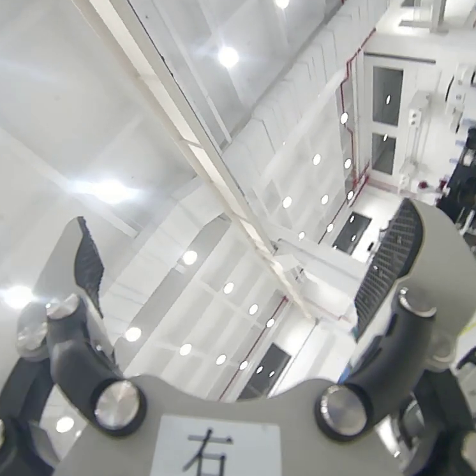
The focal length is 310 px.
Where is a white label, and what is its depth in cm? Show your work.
Position in the image: (202, 457)
Edges: (154, 453), (280, 464)
Apparent size = √((280 − 154)² + (464 − 453)²) = 126 px
Physical size ≈ 2.4 cm
Depth = focal length × physical size ÷ apparent size = 310 × 2.4 ÷ 126 = 5.9 cm
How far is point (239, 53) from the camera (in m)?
3.988
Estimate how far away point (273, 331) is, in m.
6.767
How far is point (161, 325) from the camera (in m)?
4.612
